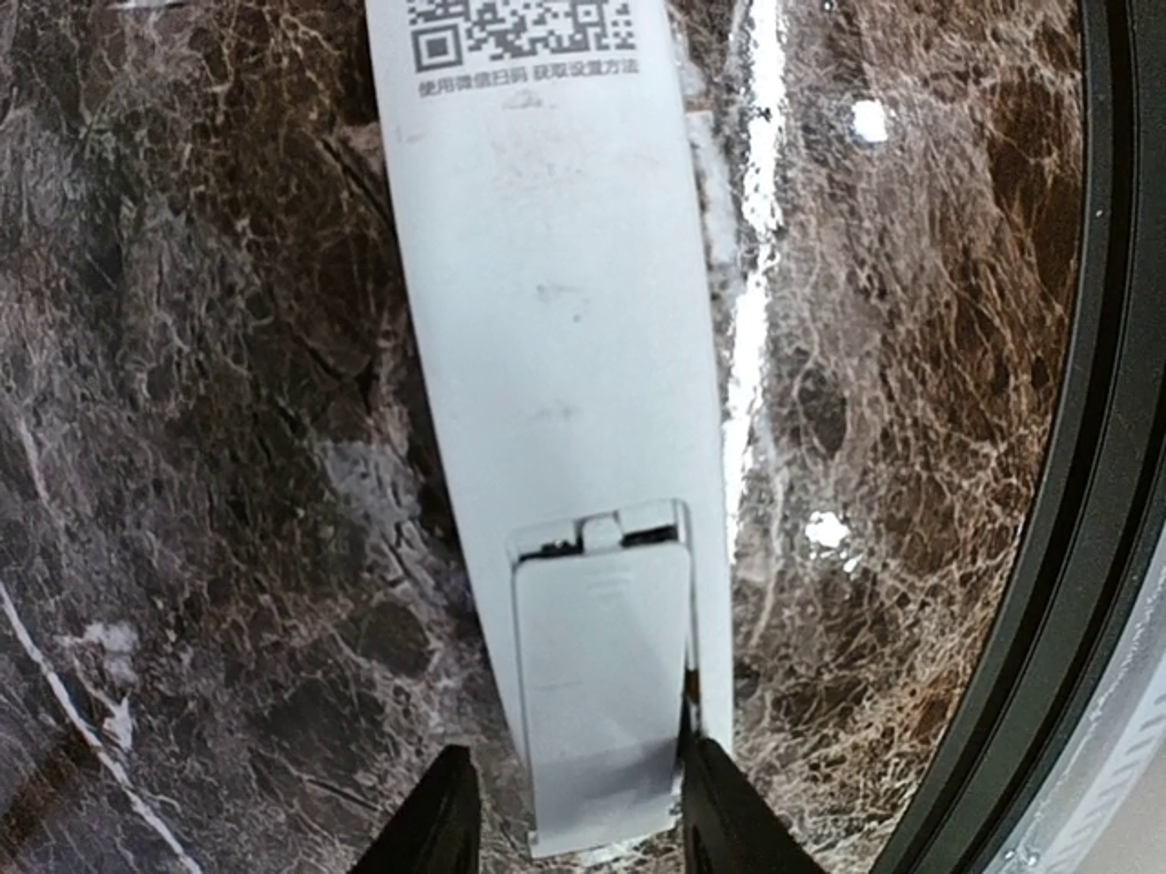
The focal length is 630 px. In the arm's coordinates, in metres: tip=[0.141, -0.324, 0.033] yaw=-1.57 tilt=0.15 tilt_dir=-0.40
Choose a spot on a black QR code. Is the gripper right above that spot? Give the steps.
Black QR code: at (456, 31)
Where the gripper would land: (582, 770)
Gap right in the image ~ -0.012 m
Gap up in the image ~ 0.105 m
Image right, in the arm's axes = (cos(yaw), sin(yaw)) = (cos(-1.57), sin(-1.57)) = (0.001, -1.000)
Image up, in the arm's axes = (-sin(yaw), cos(yaw)) = (1.000, 0.001)
Move = gap right * image right + gap up * image up = -0.012 * (0.001, -1.000) + 0.105 * (1.000, 0.001) = (0.105, 0.012) m
New position = tip + move = (0.141, -0.324) + (0.105, 0.012) = (0.246, -0.312) m
Distance to move = sqrt(0.105**2 + 0.012**2) = 0.106 m
Lined up (within 0.02 m)? 0.106 >= 0.02, so no
